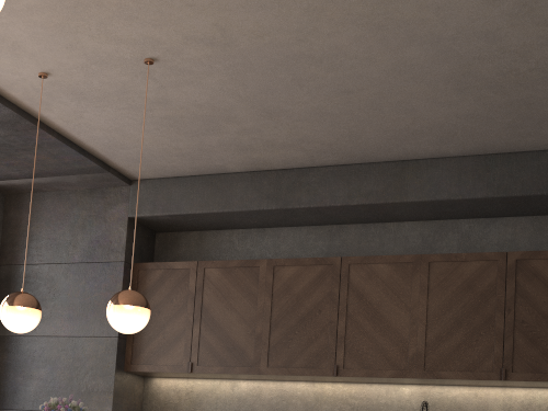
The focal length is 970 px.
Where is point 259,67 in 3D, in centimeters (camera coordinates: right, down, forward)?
(-9, -75, 559)

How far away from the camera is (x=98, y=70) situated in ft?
18.7

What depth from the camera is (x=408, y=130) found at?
253 inches

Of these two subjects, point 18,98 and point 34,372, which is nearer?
point 18,98

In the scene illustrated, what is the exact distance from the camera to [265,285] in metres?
7.18

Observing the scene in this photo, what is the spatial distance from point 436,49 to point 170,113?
1.80 metres

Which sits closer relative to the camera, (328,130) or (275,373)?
(328,130)

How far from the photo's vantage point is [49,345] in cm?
752

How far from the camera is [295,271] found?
7142 millimetres

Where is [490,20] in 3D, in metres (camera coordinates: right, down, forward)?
(1.02, -0.87, 4.98)

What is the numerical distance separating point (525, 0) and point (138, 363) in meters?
3.99

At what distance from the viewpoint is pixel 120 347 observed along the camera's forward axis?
735cm

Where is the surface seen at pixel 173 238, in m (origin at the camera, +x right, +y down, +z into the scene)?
(-0.82, 0.26, 7.96)

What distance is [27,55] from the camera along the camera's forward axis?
5.54 m

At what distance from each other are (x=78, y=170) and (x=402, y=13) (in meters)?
3.24

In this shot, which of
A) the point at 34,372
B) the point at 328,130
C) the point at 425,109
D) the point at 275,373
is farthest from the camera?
the point at 34,372

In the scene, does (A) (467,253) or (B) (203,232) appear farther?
(B) (203,232)

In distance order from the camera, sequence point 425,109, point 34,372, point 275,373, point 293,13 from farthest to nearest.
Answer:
point 34,372 > point 275,373 > point 425,109 > point 293,13

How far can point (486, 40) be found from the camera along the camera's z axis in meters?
5.18

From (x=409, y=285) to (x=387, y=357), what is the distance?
1.72ft

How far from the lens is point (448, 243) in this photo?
23.5ft

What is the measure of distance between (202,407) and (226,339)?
2.21 feet

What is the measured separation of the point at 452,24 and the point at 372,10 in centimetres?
41
